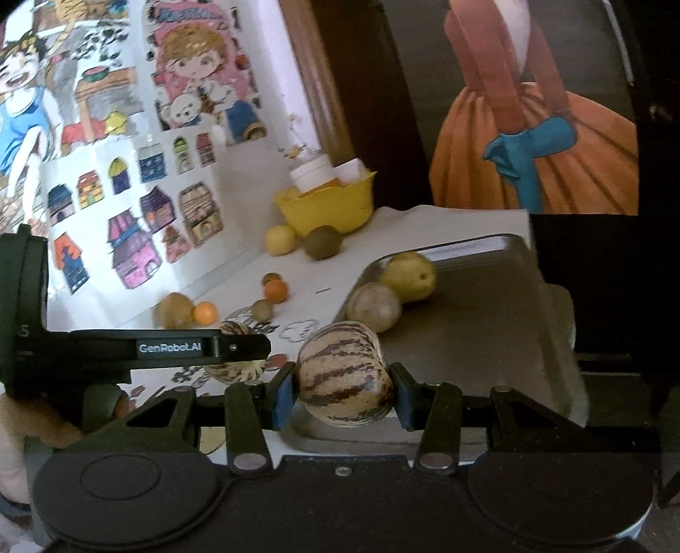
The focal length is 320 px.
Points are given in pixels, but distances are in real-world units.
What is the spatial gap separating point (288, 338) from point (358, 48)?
0.789m

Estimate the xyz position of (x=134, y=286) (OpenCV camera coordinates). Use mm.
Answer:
(-307, -9, 395)

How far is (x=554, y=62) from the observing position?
1.534 feet

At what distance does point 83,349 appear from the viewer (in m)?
0.113

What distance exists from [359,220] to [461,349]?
1.295 ft

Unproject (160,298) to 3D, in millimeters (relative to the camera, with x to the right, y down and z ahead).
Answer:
(-279, 8, 429)

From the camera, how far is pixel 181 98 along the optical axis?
1.406 feet

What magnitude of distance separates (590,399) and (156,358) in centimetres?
107.3

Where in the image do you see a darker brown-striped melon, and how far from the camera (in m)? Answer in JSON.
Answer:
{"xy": [343, 373], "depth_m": 0.112}

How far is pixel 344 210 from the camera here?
0.550 m

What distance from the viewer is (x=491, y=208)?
2.498 ft

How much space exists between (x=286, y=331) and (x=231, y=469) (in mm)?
294

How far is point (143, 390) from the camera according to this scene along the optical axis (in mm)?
294

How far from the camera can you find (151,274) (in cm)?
41.8

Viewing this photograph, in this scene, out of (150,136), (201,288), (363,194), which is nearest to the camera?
(150,136)

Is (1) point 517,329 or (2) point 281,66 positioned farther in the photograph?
(2) point 281,66

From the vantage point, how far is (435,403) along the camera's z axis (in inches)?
3.14
